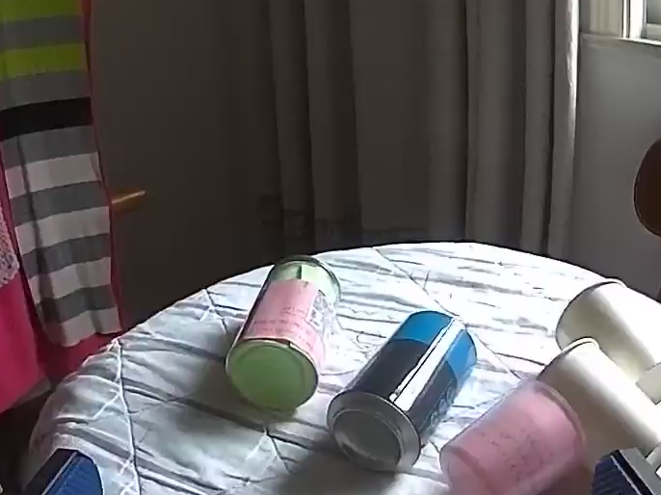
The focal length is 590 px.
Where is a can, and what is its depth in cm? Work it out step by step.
Position in the image: (406, 385)
Endpoints: (371, 358), (439, 420)
Size in pixels = √((439 - 371)² + (420 - 358)²) = 92 px
Real size ≈ 5.8 cm
Distance = focal length · real size / size in pixels = 590 · 5.8 / 92 = 37.2 cm
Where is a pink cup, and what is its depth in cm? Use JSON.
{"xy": [524, 446], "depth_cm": 30.5}
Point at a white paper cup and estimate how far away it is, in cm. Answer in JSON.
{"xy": [598, 315], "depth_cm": 40.4}
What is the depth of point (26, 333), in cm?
103.5
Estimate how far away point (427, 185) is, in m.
1.205
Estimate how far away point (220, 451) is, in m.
0.383
